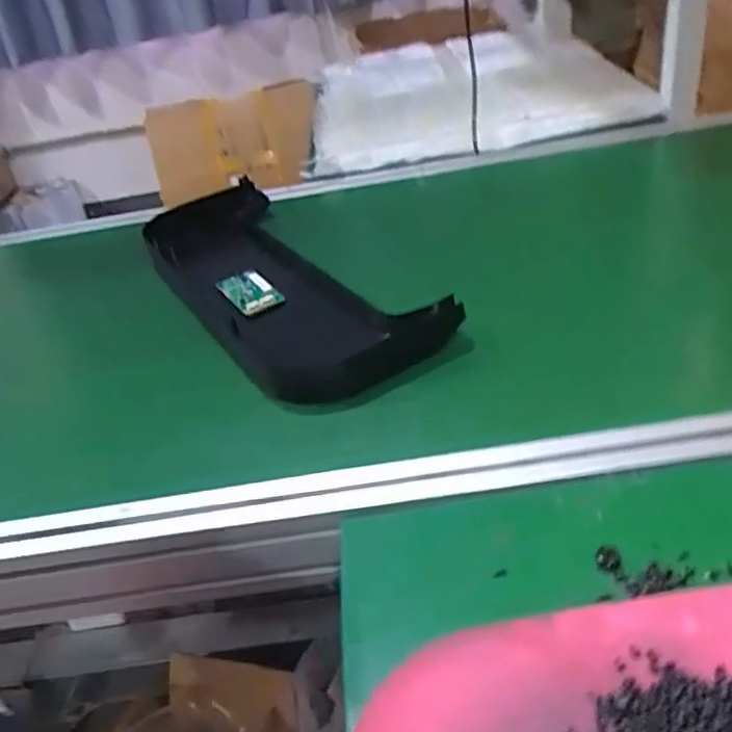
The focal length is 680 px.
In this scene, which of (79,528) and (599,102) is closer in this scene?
(79,528)

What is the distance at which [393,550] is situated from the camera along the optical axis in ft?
1.512

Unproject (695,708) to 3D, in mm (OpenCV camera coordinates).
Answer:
(161, 168, 333)

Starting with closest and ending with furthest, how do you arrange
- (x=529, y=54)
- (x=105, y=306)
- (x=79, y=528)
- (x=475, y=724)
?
(x=475, y=724) → (x=79, y=528) → (x=105, y=306) → (x=529, y=54)

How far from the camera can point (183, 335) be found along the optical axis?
104.8 cm

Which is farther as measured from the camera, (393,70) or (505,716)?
(393,70)

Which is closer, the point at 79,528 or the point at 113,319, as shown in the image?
the point at 79,528

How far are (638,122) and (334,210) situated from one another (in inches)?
19.22

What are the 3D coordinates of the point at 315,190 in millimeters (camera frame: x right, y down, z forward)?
(-80, -277, 1075)

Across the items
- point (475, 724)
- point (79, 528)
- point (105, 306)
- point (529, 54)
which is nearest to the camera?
point (475, 724)

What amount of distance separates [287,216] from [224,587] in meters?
0.690

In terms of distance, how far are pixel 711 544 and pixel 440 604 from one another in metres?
0.172

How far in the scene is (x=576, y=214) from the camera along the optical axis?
107.1 centimetres

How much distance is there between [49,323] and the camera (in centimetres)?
104.6

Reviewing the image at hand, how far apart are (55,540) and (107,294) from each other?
59.3 cm

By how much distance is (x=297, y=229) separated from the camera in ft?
3.622

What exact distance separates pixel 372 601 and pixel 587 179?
799 mm

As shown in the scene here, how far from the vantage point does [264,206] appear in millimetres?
989

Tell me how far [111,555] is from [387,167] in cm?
74.4

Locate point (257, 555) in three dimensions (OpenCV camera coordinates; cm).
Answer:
(-8.3, 14.6, 52.1)

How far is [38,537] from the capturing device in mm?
518

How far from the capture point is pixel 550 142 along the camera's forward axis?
1.058 m

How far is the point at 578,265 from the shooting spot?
113.1 centimetres
